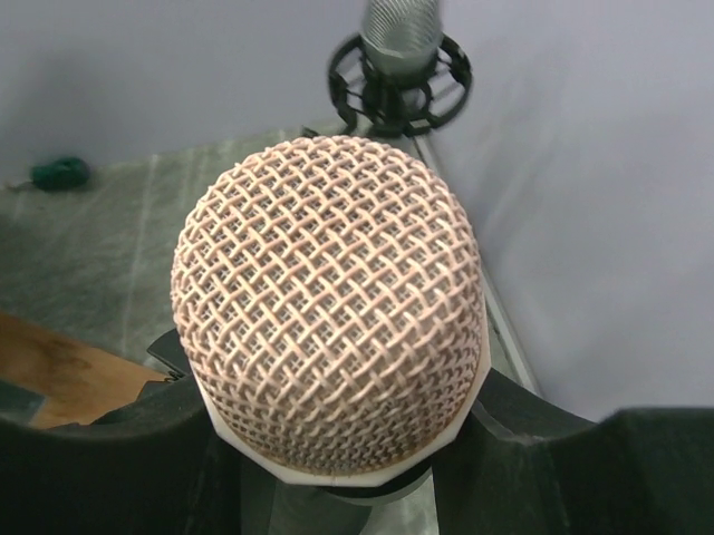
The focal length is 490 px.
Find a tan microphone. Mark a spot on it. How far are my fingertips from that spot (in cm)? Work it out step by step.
Where the fingertips would meet: pixel (355, 326), depth: about 14.9 cm
Tan microphone: pixel (331, 317), depth: about 6.8 cm
Forward = object depth - fingertip depth = 6.8 - 14.9 = -8.1 cm
Right of the fingertips: about 0.0 cm
Down from the fingertips: about -1.1 cm
Distance = sqrt(forward^2 + right^2 + down^2) = sqrt((-8.1)^2 + 0.0^2 + (-1.1)^2) = 8.2 cm
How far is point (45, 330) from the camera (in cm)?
49.5
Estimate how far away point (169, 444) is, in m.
0.063
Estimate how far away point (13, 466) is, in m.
0.041
